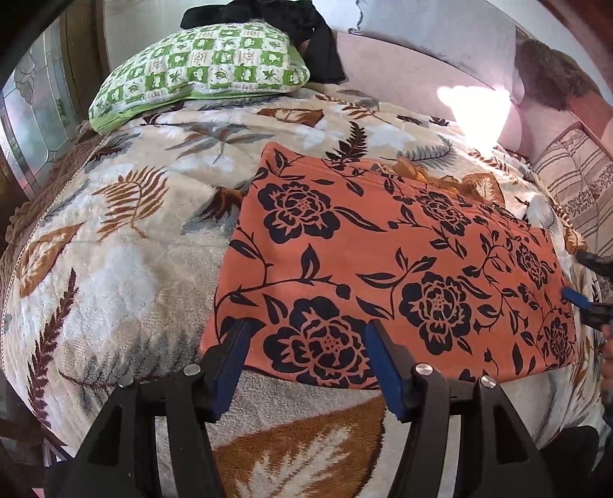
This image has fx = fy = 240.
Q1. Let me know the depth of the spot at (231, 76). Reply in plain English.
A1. The image puts the spot at (231, 76) at a depth of 12.9 in.

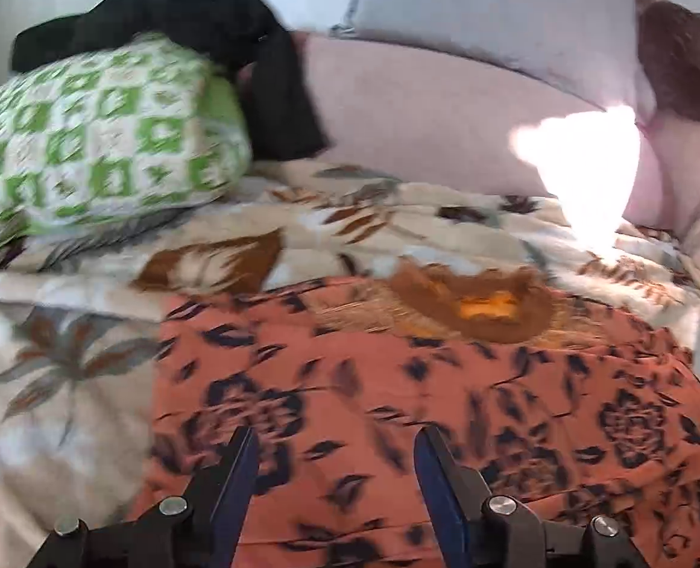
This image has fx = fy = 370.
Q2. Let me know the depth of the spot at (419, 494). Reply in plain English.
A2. The image puts the spot at (419, 494) at a depth of 6.4 in.

